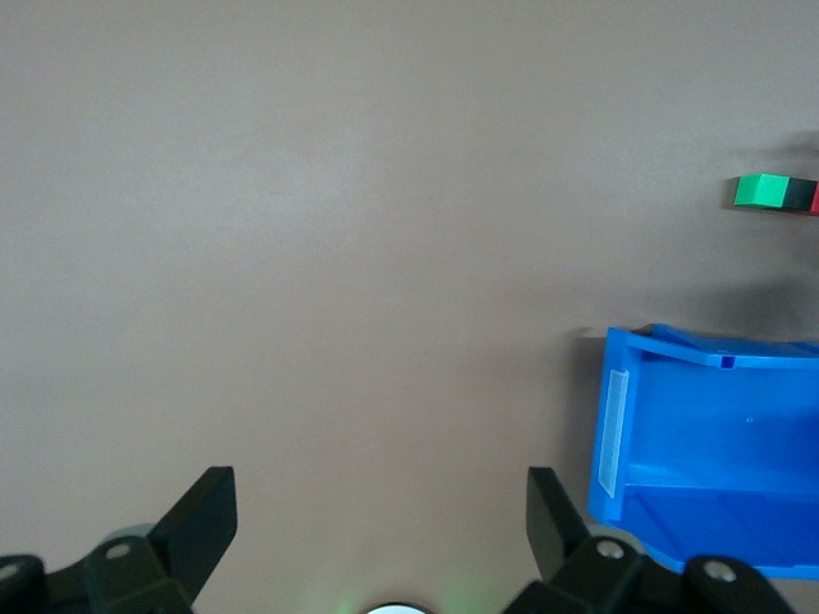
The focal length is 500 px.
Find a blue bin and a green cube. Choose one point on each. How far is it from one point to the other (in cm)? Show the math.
Blue bin: at (707, 466), depth ≈ 65.2 cm
Green cube: at (758, 191), depth ≈ 54.7 cm
Difference in the image plane ≈ 33.9 cm
Depth difference = 65.2 - 54.7 = 10.5 cm
Distance = √(difference in the image plane² + depth difference²) = √(33.9² + 10.5²) = 35.5 cm
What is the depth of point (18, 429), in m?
0.673
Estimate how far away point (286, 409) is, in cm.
65.7
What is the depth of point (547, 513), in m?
0.125
